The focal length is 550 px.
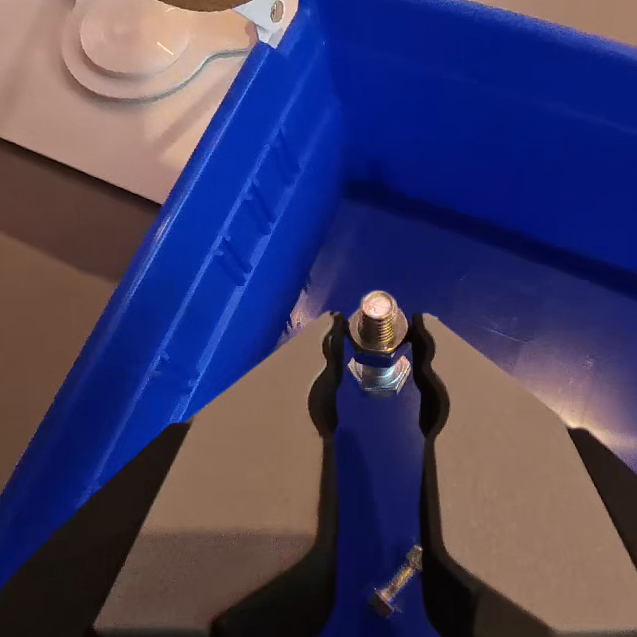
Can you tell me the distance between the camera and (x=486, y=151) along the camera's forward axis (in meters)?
0.231

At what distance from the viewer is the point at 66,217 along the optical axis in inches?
12.18

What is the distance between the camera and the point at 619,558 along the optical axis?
2.56 inches

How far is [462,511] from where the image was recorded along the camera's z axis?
2.93 inches

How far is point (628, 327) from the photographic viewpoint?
0.785 ft

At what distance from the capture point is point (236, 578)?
2.66 inches

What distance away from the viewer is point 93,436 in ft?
0.565

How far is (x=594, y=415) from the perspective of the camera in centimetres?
22.9
